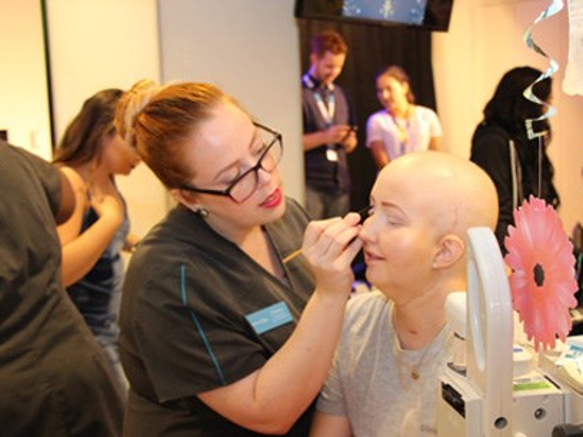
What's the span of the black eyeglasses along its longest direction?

Around 0.14 meters long.

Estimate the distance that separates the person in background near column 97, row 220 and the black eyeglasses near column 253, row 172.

I'd say 1.17 meters.

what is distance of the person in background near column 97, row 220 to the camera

Approximately 3.49 meters.

